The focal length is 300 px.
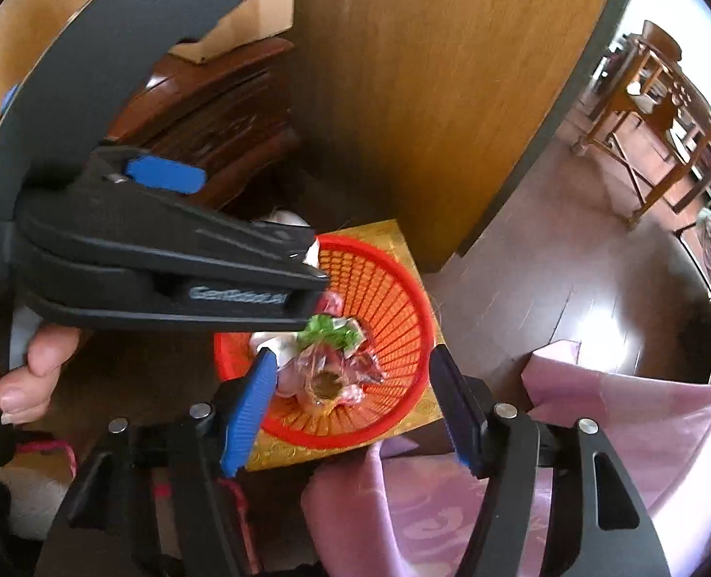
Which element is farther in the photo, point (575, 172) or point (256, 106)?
point (575, 172)

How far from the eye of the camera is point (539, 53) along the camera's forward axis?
8.18 inches

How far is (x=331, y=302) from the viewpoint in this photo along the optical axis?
41.1cm

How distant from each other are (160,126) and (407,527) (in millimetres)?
582

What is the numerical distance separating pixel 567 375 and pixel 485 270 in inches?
13.82

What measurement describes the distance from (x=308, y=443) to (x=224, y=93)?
0.493m

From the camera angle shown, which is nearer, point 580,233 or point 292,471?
point 292,471

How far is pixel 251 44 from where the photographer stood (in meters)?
0.352

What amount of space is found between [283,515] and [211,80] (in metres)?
0.813

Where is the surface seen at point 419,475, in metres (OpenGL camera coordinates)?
(0.087, -0.256, -0.340)

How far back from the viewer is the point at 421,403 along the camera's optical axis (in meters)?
0.431

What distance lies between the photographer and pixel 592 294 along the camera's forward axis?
2.356ft

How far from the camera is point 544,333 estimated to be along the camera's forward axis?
664 mm

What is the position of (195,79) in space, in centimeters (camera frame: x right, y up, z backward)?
(-24.1, 31.0, -31.3)

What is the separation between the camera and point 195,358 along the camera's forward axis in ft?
1.956

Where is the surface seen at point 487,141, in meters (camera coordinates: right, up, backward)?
(0.193, 0.212, -0.364)

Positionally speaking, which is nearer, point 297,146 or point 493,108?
point 493,108

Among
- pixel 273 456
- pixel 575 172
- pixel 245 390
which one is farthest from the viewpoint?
pixel 575 172

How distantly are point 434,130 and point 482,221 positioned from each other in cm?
18.6

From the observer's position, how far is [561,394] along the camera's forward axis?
1.591 ft

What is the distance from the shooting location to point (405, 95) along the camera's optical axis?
396mm

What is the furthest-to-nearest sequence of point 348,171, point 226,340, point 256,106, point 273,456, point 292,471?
point 348,171, point 292,471, point 256,106, point 273,456, point 226,340

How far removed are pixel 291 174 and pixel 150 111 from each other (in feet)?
1.653
